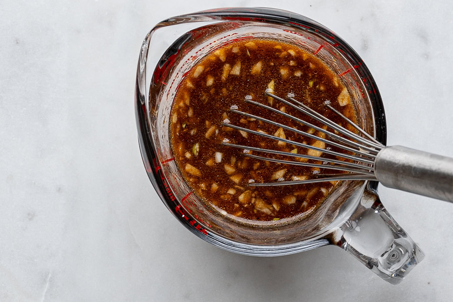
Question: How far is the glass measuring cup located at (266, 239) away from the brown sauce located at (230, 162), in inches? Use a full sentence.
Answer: The distance separating the glass measuring cup located at (266, 239) and the brown sauce located at (230, 162) is roughly 1.6 inches.

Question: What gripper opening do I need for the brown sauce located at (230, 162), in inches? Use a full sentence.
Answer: The width of the brown sauce located at (230, 162) is 3.5 inches.

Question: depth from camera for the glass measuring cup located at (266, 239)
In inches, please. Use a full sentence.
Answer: From where the picture was taken, the glass measuring cup located at (266, 239) is about 14.2 inches away.

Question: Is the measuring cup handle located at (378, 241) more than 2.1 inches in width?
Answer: No.

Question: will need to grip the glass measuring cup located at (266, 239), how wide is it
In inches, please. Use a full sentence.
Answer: The glass measuring cup located at (266, 239) is approximately 4.5 inches in width.

